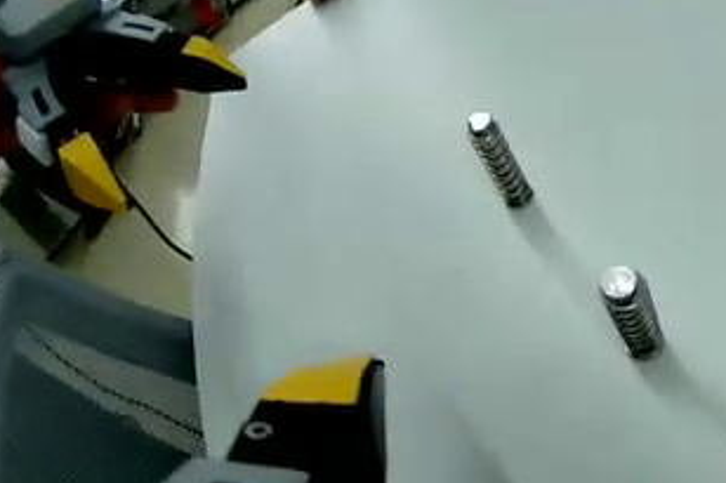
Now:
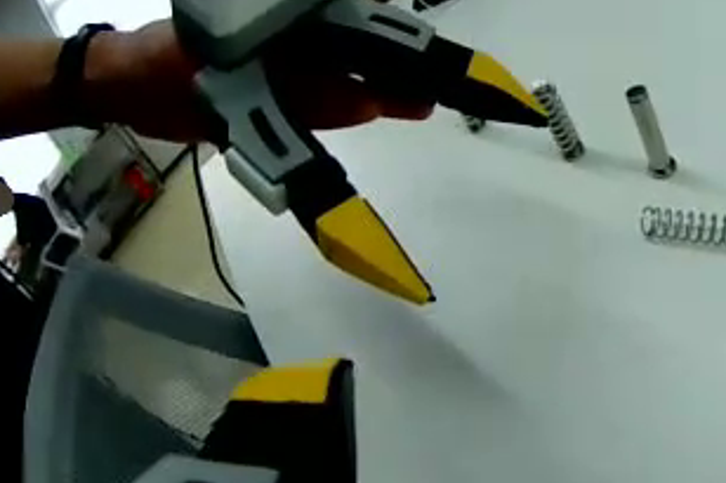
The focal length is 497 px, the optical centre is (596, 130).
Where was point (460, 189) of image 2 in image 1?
[464, 316]
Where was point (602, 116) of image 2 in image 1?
[708, 284]
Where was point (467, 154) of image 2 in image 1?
[491, 247]
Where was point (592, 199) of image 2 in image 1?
[647, 455]
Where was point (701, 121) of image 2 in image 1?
out of view
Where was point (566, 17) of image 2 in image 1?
[697, 31]
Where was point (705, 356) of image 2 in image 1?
out of view
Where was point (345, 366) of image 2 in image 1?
on the gripper
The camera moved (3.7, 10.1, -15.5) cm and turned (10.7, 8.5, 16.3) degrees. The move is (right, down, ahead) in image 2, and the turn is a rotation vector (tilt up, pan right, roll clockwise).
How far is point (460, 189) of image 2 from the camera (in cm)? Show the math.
Same point in image 1: (464, 316)
Lens distortion: too large to triangulate
Depth ≈ 34.1 cm
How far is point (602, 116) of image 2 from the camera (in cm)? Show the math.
Same point in image 1: (708, 284)
Lens distortion: too large to triangulate
Depth ≈ 34.9 cm
